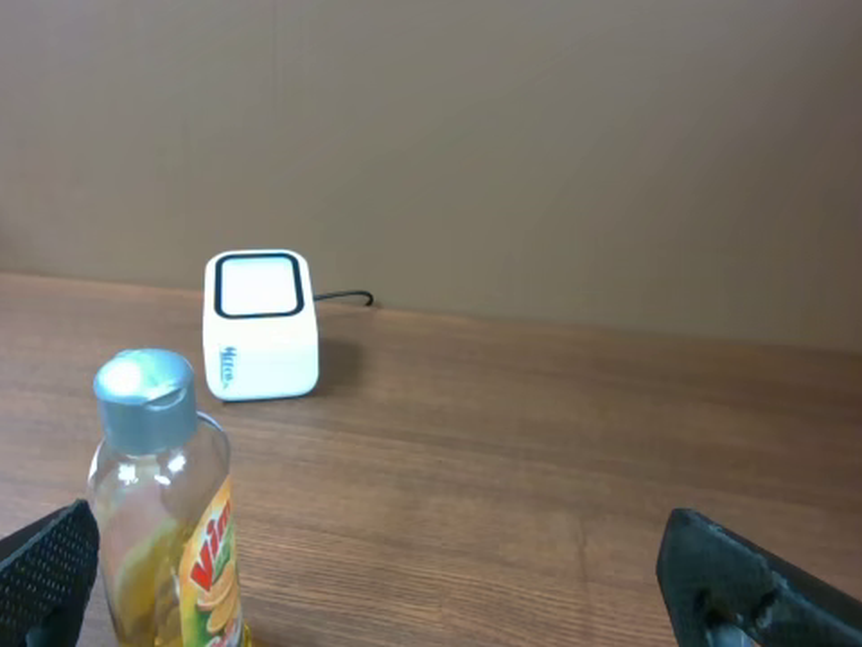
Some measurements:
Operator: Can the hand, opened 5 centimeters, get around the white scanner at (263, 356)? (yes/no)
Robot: No
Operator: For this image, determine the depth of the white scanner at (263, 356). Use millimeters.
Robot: I'd say 456 millimeters.
